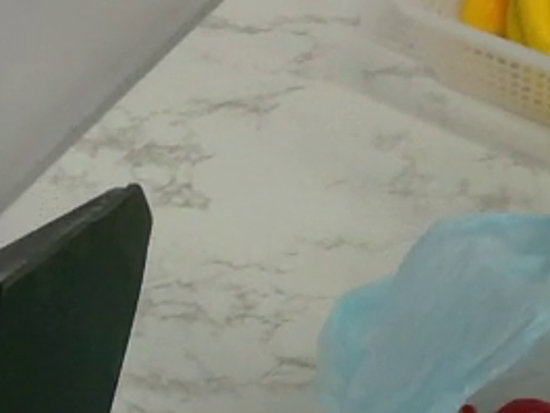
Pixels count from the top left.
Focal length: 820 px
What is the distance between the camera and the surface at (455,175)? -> 64.5 cm
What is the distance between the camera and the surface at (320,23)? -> 76.2 cm
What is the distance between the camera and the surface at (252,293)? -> 60.7 cm
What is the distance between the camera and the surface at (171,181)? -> 67.3 cm
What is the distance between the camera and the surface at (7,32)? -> 62.1 cm
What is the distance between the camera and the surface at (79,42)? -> 69.0 cm
